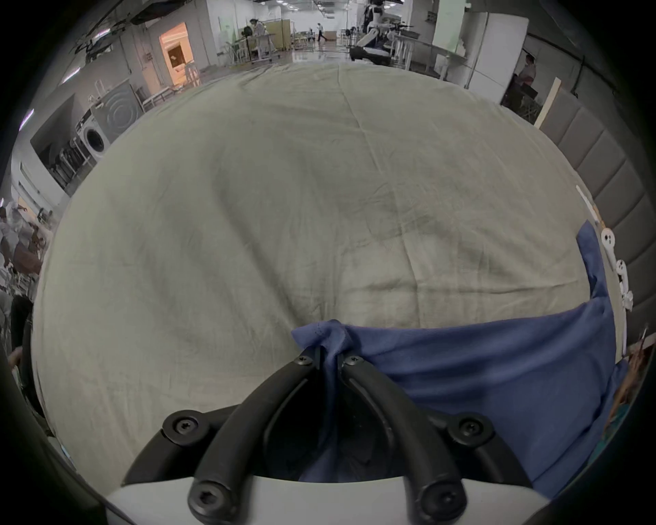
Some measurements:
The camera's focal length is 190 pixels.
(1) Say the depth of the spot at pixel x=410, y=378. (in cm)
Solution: 8.6 cm.
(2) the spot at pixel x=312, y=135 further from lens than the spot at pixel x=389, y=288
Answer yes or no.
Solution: Yes.
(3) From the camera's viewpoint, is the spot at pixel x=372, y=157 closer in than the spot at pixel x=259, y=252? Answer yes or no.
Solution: No.
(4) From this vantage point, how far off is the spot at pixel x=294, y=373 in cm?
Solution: 7.5 cm.
